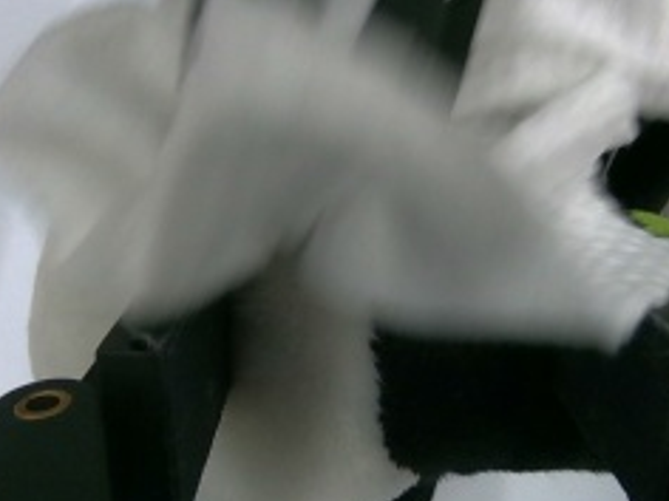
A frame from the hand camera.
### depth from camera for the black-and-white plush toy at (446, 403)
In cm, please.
Approximately 9.7 cm.

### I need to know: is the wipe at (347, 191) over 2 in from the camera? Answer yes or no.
yes

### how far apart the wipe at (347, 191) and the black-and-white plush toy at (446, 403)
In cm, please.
Estimated: 4.1 cm.

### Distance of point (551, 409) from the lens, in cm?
Depth: 9.7 cm.

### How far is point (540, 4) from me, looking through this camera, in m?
0.072 m or so.

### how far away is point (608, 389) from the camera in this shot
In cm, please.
The camera is 8.0 cm from point (608, 389).

